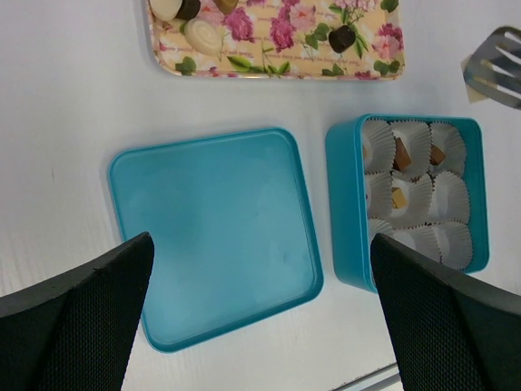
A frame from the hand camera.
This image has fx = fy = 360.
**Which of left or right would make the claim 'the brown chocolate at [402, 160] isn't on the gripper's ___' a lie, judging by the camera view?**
Right.

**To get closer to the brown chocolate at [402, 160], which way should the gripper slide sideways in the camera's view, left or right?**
Right.

